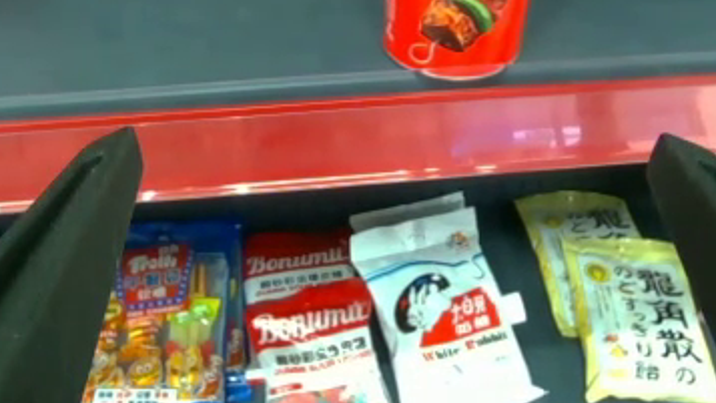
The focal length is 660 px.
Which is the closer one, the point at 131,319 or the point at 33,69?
the point at 33,69

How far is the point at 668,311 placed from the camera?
2.250 feet

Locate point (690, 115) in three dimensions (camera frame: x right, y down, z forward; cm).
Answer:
(15.5, -4.0, 30.5)

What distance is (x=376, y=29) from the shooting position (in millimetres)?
323

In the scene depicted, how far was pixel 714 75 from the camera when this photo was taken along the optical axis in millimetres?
304

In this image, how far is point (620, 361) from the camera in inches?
25.50

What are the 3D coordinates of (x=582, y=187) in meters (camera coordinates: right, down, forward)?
(0.273, -0.017, 0.802)

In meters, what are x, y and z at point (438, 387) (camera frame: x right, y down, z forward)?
(0.075, 0.176, 0.624)

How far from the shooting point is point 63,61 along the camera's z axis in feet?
1.00

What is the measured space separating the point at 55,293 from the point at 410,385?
22.29 inches

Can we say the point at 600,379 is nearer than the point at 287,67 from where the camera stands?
No

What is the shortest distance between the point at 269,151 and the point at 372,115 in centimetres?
4.7

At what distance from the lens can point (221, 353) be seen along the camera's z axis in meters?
0.64

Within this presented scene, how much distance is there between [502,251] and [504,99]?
0.48 meters

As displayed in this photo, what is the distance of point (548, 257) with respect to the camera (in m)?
0.73

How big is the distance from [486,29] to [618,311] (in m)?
0.49

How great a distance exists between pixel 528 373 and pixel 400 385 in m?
0.13

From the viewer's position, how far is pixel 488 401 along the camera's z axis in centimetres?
62.6

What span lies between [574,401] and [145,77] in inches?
20.73

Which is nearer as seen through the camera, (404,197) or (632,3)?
(632,3)

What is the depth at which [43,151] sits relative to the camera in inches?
10.96
